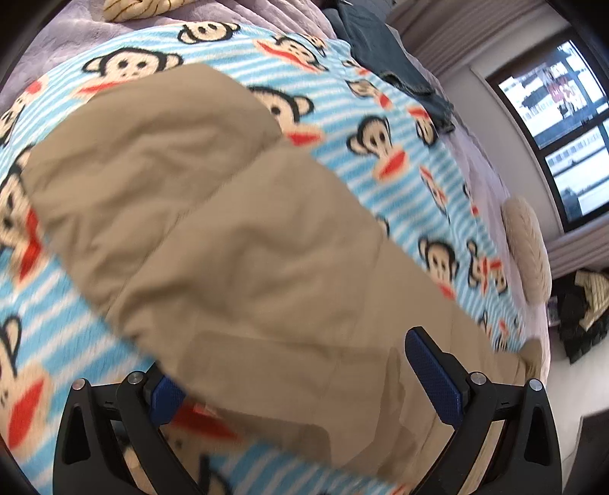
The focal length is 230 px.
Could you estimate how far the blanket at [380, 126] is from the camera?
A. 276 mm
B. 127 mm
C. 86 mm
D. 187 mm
D
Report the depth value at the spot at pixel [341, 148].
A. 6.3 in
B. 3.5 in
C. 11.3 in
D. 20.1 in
A
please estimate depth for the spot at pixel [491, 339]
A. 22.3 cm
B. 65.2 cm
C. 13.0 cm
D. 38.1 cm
A
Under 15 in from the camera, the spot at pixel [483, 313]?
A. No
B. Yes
B
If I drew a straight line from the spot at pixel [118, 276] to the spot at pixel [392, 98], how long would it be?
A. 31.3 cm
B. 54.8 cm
A
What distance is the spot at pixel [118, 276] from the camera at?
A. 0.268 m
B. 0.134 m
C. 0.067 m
C
